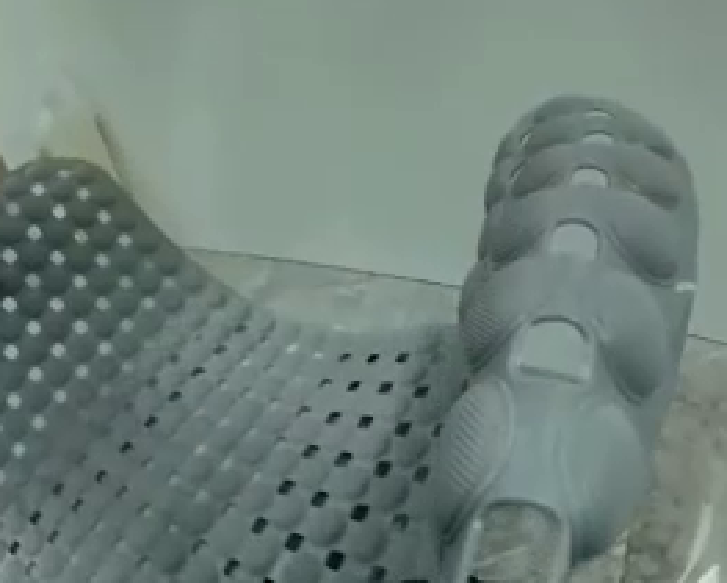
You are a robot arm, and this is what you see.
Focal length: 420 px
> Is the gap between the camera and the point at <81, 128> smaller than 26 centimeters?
no
